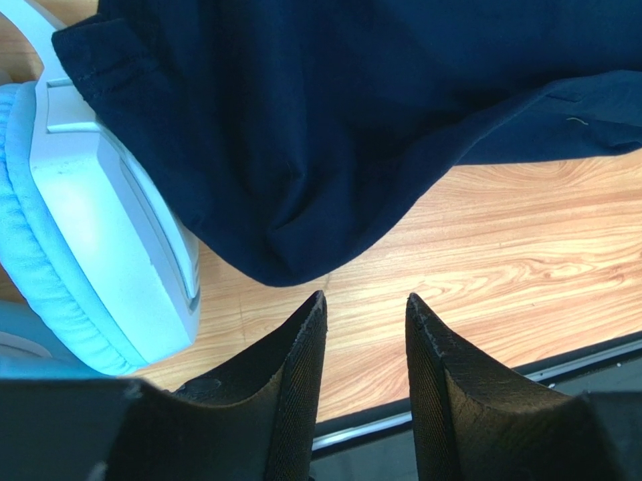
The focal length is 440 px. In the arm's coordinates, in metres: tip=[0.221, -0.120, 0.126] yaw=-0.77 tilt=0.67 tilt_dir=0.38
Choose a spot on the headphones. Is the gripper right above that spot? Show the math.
Headphones: pixel (95, 246)
Going straight down, the gripper lands at: (312, 233)
Gap right in the picture ≈ -0.086 m
Gap up in the picture ≈ 0.018 m, ignoring height (the point only appears below the landing spot because of the viewpoint)
Picture right, in the arm's axes = (cos(yaw), sin(yaw)) = (cos(-0.77), sin(-0.77)) = (0.718, -0.696)
Picture up, in the arm's axes = (-sin(yaw), cos(yaw)) = (0.696, 0.718)
Move = gap right × picture right + gap up × picture up = -0.086 × (0.718, -0.696) + 0.018 × (0.696, 0.718) = (-0.049, 0.073) m
Goal = tip + move = (0.221, -0.120) + (-0.049, 0.073) = (0.172, -0.047) m
Length of the move = √((-0.049)² + 0.073²) = 0.088 m
Lined up (within 0.02 m)? 0.088 ≥ 0.02, so no
